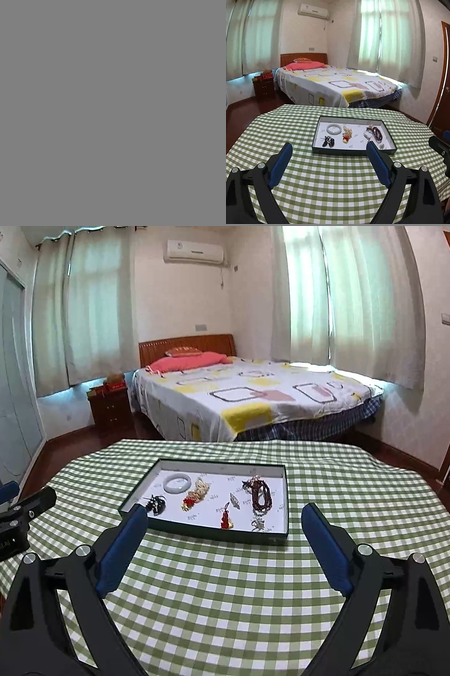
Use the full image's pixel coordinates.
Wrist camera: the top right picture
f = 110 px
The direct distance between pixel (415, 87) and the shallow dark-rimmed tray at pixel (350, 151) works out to 180 cm.
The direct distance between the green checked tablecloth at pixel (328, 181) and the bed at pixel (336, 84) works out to 82 cm.
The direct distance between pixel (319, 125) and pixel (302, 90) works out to 79 cm.
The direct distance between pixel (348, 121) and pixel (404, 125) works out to 38 cm.
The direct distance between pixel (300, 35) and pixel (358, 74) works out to 189 cm.
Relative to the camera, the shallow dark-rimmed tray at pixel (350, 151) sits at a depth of 35 cm.
